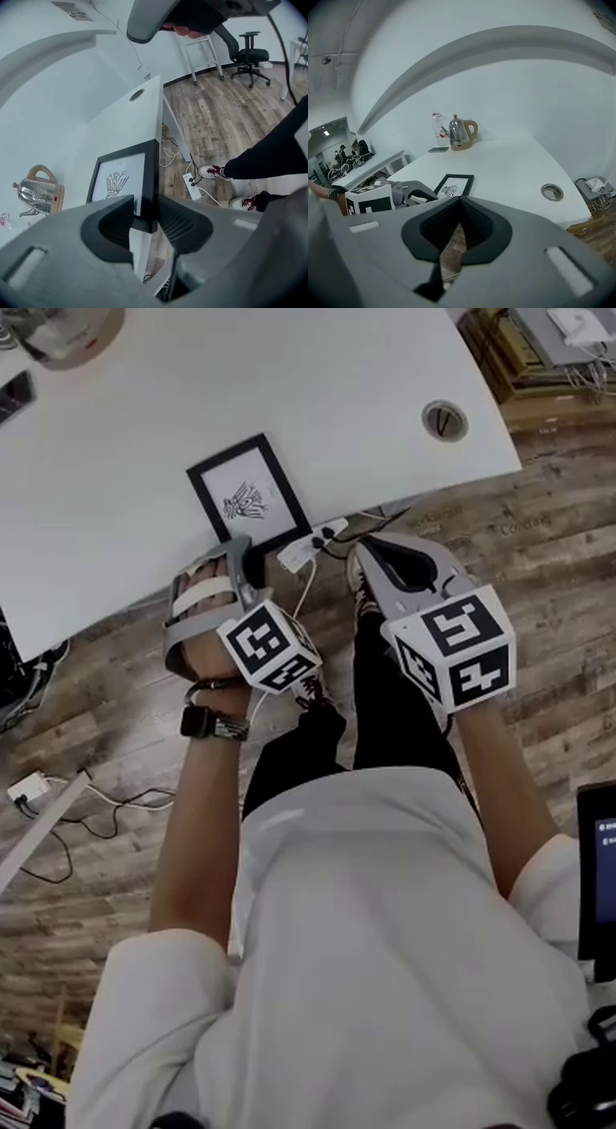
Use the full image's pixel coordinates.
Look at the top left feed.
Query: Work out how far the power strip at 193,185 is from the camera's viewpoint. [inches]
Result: Close to 27.9 inches.
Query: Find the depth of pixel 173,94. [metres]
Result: 1.514 metres, roughly.
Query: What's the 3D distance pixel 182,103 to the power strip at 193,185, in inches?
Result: I'd say 47.7 inches.
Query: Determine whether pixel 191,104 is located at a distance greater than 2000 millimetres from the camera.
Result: nope
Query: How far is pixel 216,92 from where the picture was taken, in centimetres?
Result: Approximately 106.9 centimetres.
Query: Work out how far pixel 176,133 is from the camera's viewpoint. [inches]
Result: 20.7 inches or so.
